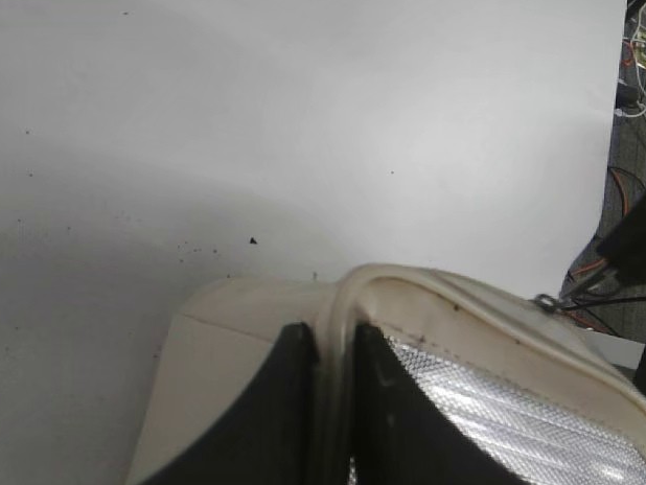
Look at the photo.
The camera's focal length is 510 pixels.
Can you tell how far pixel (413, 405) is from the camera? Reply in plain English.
The distance between the lens and pixel (413, 405) is 85 mm.
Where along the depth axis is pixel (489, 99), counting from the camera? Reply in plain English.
The range from the camera to pixel (489, 99) is 315 mm.
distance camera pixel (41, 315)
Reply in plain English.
The z-distance from the camera to pixel (41, 315) is 221 mm.
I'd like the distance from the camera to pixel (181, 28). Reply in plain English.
Pixel (181, 28) is at a depth of 253 mm.
